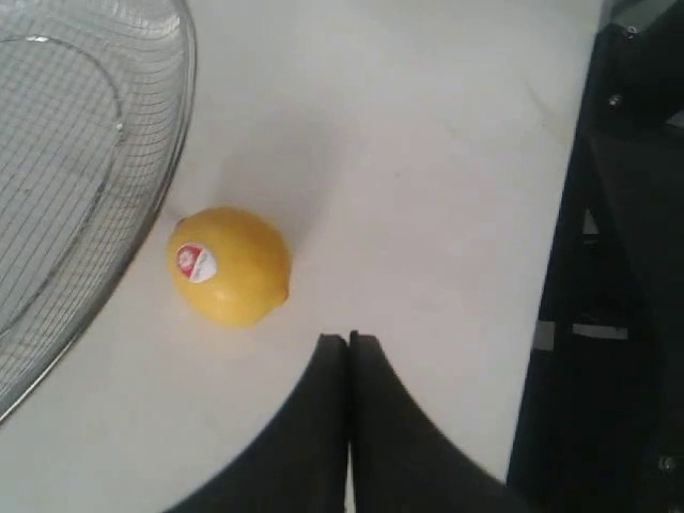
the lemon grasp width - 5.9 centimetres.
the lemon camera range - 24.4 centimetres.
